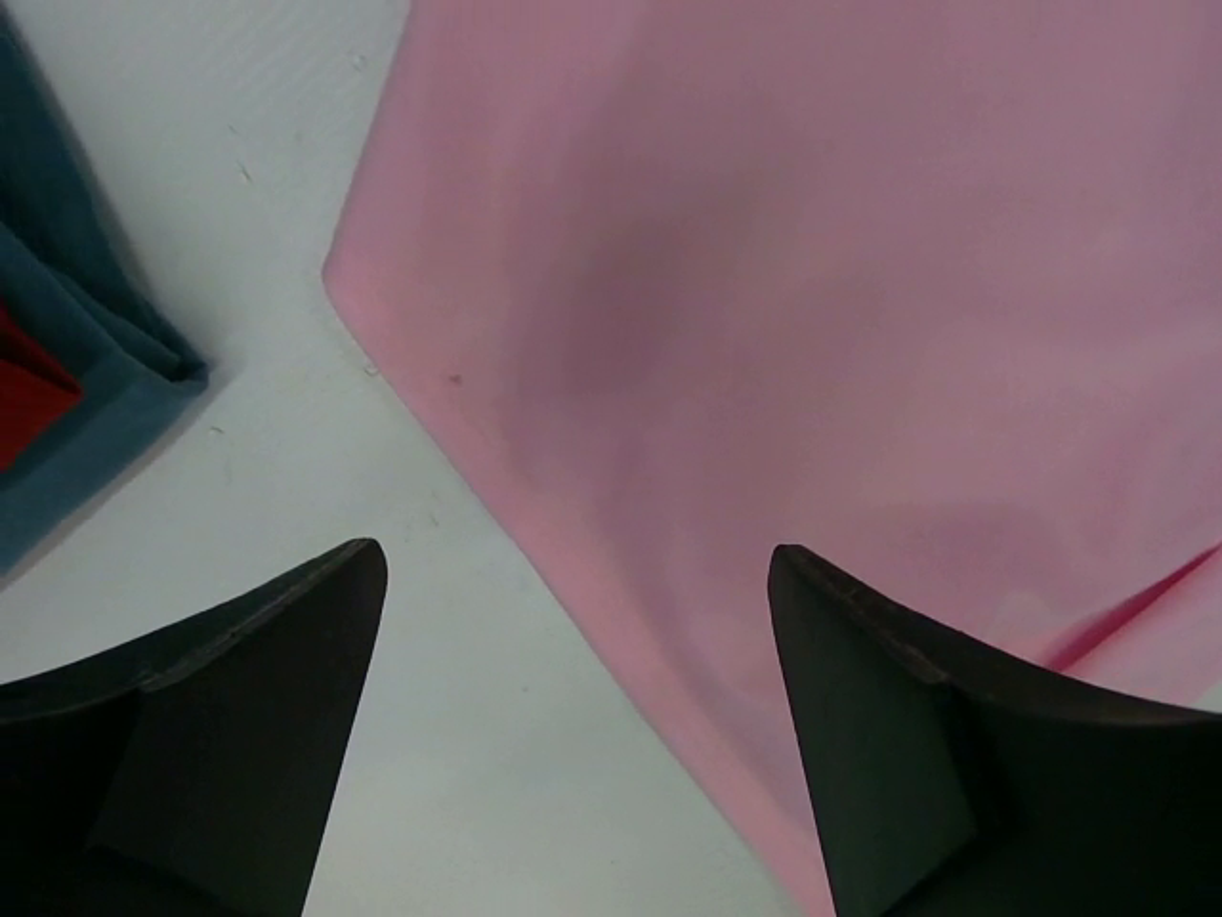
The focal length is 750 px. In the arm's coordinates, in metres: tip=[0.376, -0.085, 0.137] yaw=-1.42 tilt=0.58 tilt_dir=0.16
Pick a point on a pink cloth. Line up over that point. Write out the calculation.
Pink cloth: at (722, 277)
Spot straight below the gripper: (590, 418)
Gap right in the picture ≈ 0.043 m
Gap up in the picture ≈ 0.048 m
Picture right, in the arm's axes = (cos(yaw), sin(yaw)) = (cos(-1.42), sin(-1.42)) = (0.150, -0.989)
Picture up, in the arm's axes = (-sin(yaw), cos(yaw)) = (0.989, 0.150)
Move = gap right × picture right + gap up × picture up = 0.043 × (0.150, -0.989) + 0.048 × (0.989, 0.150) = (0.054, -0.035) m
Goal = tip + move = (0.376, -0.085) + (0.054, -0.035) = (0.430, -0.120) m
Distance to move = √(0.054² + (-0.035)²) = 0.064 m
Lined up to begin with (within 0.02 m)? 0.064 ≥ 0.02, so no
